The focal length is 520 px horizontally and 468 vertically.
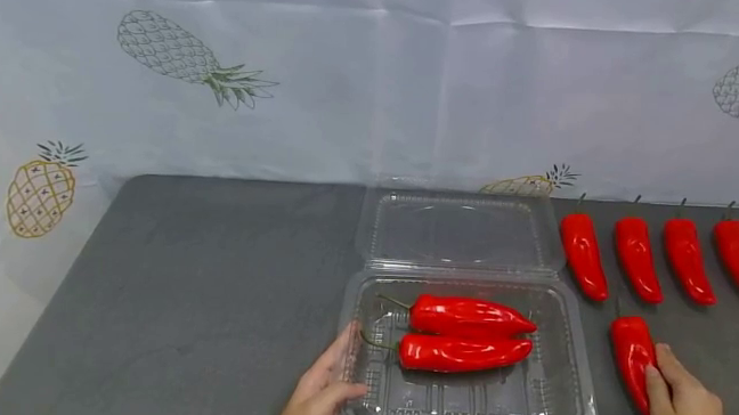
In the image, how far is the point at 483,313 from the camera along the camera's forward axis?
1.669 feet

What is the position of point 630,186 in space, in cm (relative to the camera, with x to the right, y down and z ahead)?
(33.9, -3.0, 65.1)

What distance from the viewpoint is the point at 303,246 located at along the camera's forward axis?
25.05 inches

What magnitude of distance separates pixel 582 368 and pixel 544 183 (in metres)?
0.285

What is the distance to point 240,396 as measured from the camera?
0.511 meters

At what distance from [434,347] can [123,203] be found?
0.436 metres

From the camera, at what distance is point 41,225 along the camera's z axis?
0.694 metres

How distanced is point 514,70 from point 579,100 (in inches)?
3.77

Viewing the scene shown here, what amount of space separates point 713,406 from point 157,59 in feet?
2.069

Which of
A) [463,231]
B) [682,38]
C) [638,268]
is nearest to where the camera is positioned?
[682,38]

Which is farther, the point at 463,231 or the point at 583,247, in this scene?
the point at 463,231

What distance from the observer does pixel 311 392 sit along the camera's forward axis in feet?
1.461

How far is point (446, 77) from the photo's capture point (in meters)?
0.534

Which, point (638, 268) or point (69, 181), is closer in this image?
point (638, 268)

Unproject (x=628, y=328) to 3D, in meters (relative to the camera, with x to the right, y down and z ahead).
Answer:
(0.266, 0.138, 0.519)

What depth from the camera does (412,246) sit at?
0.623 meters

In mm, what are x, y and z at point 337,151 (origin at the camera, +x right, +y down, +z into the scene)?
(-38, -78, 652)

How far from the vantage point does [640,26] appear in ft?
1.562

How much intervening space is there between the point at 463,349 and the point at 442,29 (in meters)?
0.338

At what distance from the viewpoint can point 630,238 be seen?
0.585 meters

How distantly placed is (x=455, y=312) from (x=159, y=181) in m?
0.434

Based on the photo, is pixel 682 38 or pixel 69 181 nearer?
pixel 682 38

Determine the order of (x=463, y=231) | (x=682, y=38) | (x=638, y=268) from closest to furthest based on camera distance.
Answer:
(x=682, y=38) → (x=638, y=268) → (x=463, y=231)
